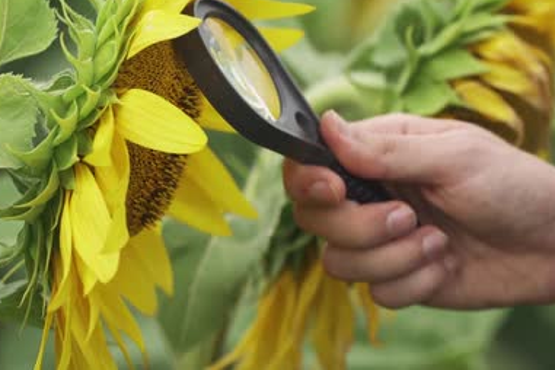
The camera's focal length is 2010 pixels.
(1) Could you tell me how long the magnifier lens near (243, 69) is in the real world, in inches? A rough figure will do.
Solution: 2 inches.
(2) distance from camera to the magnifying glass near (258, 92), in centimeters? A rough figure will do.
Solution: 84 centimeters.
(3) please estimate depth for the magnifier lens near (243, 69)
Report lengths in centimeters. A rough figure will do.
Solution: 84 centimeters.
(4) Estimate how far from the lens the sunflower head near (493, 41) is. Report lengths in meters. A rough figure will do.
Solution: 0.93 meters.
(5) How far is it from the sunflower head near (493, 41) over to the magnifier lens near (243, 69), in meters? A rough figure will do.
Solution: 0.15 meters.
